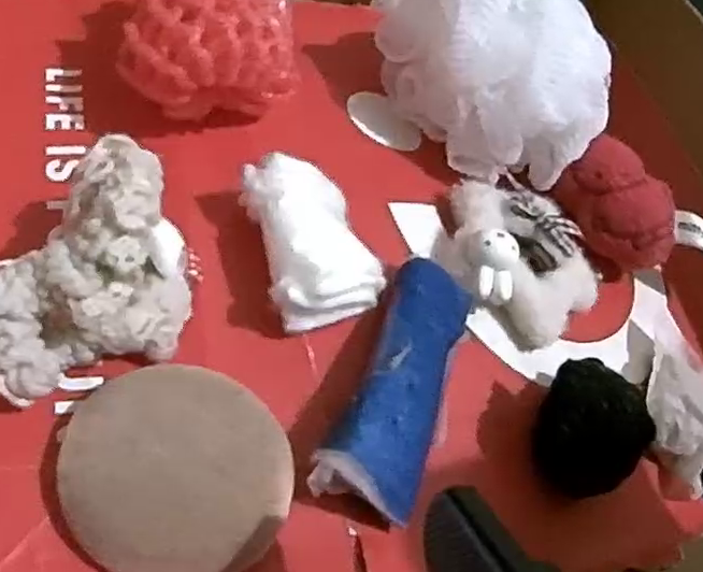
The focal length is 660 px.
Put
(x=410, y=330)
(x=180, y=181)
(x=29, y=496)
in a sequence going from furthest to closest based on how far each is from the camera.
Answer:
(x=180, y=181) > (x=410, y=330) > (x=29, y=496)

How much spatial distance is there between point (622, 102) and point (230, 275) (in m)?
0.24

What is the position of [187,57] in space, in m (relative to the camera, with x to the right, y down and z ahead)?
(-0.044, -0.065, 0.174)

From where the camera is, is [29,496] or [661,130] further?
[661,130]

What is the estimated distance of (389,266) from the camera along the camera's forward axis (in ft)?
0.68

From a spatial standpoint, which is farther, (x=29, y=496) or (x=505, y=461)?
(x=505, y=461)

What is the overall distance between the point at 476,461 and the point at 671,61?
22.9 cm

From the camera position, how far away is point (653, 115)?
30.1cm

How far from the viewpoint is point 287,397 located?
0.555 ft

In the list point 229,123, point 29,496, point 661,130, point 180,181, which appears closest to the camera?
point 29,496

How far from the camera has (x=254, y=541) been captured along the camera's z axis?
13.9 cm

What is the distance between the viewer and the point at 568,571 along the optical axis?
171 millimetres

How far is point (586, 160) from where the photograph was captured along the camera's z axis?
0.24 meters

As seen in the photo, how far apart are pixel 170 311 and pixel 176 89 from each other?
68 mm

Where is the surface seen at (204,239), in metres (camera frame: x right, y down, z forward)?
(-0.042, -0.014, 0.187)

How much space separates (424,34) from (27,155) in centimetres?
14.0

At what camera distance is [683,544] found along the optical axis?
188 mm

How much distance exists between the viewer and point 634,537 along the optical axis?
0.19 metres

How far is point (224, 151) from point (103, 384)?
9.4cm

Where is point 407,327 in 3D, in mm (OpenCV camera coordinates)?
(15, 11, 174)

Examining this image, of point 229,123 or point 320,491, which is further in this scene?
point 229,123

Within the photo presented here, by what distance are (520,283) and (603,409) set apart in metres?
0.05

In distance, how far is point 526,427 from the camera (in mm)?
195
